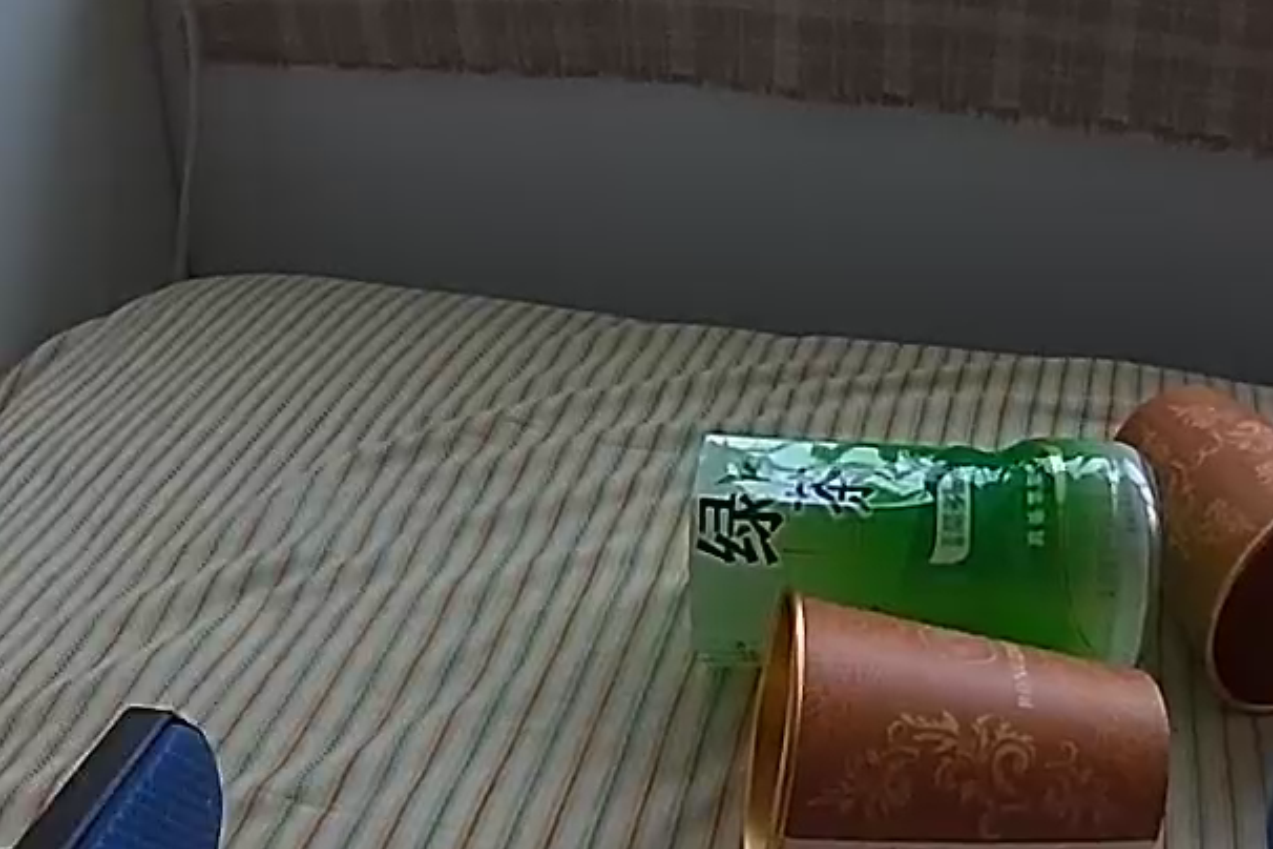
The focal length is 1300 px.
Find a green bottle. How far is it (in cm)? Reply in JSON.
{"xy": [1036, 541], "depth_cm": 31.1}
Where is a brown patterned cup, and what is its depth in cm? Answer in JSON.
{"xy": [919, 768], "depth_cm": 24.8}
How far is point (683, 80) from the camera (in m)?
0.574
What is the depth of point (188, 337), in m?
0.496
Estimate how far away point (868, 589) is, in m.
0.317
